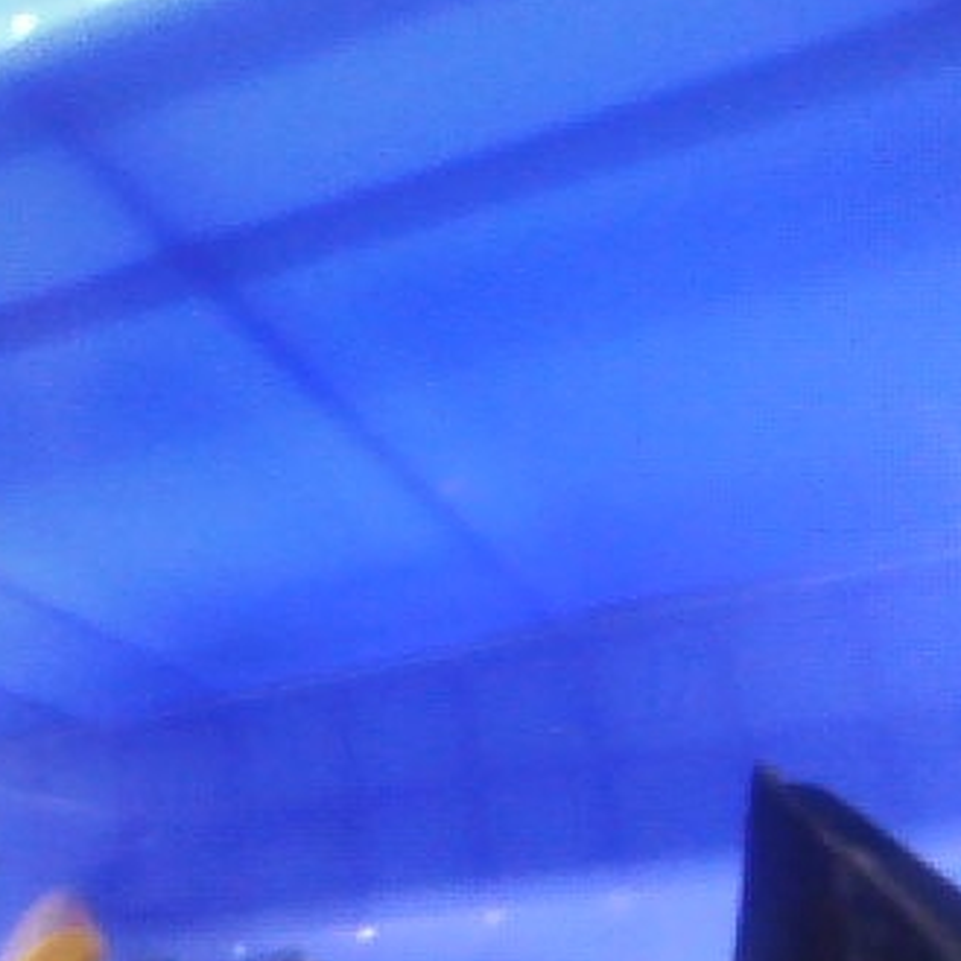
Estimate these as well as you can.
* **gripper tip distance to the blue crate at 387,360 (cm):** 7
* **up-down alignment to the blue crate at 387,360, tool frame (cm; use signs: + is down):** -3
